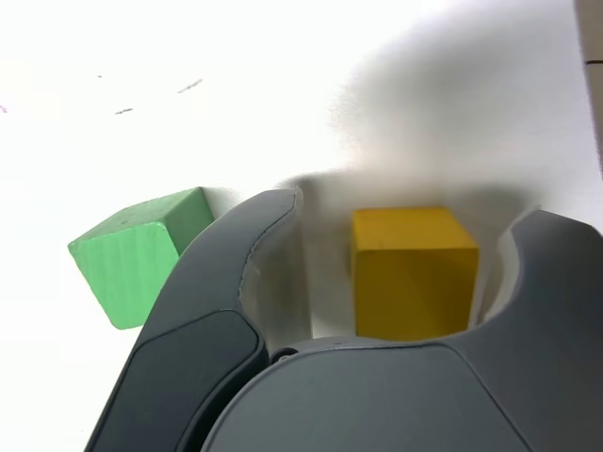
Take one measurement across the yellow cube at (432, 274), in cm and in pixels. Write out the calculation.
Physical size ≈ 4.2 cm
Endpoints: (351, 274), (476, 274)
Size in pixels = 476 - 351 = 125 px
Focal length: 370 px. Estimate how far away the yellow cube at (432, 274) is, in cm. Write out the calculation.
Distance = focal length × physical size / size in pixels = 370 × 4.2 / 125 = 12.4 cm
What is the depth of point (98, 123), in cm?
15.5
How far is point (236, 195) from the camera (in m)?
0.16
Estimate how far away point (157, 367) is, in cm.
6.6
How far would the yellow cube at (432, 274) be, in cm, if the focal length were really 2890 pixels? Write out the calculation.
Distance = focal length × physical size / size in pixels = 2890 × 4.2 / 125 = 97.1 cm
